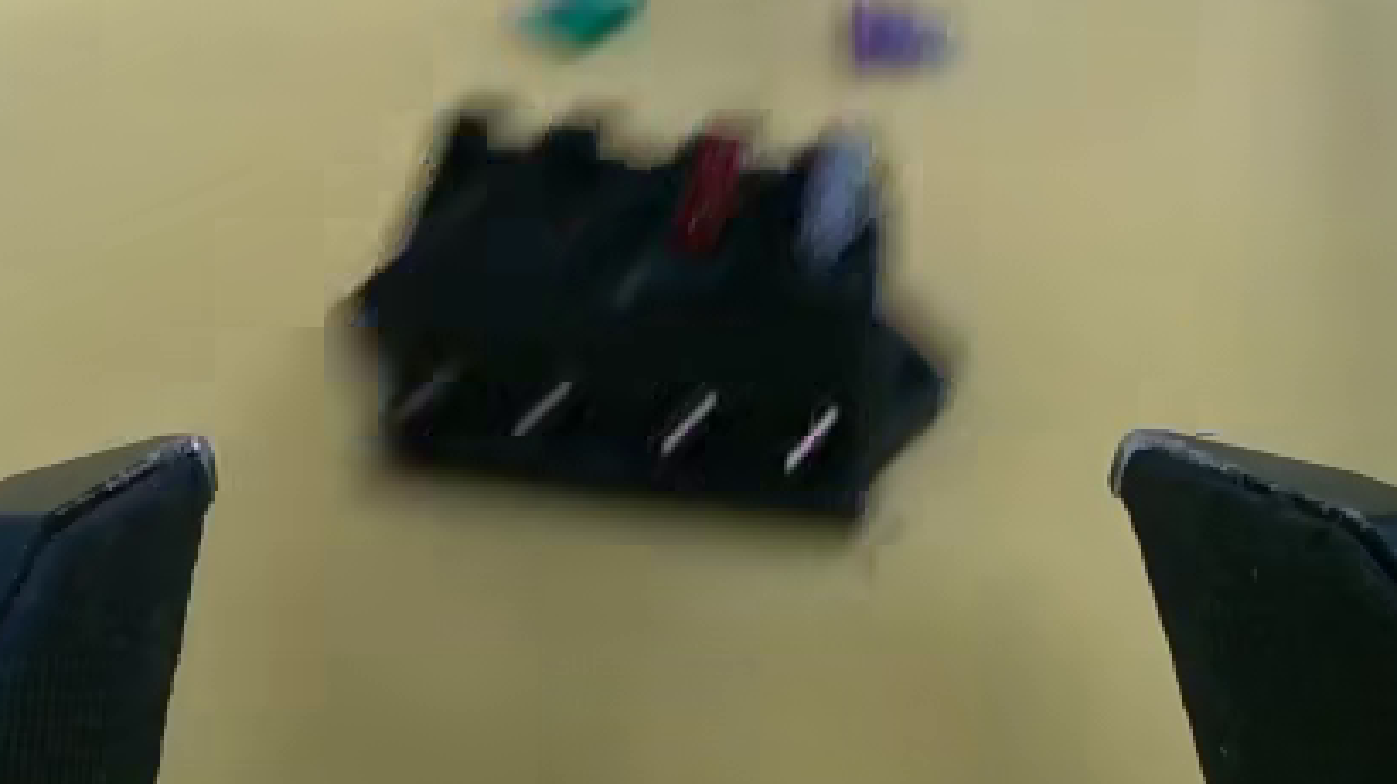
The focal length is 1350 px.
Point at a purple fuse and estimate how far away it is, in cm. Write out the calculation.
Position in the image: (887, 32)
Edge pixels: (850, 32), (945, 32)
Span in pixels = 945 - 850 = 95 px
Actual span ≈ 1.8 cm
Depth = focal length × actual span / span in pixels = 1350 × 1.8 / 95 = 25.6 cm
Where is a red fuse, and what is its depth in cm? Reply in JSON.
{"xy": [713, 192], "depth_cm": 16.4}
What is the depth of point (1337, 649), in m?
0.07
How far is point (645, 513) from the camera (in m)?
0.18
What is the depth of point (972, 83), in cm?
23.7
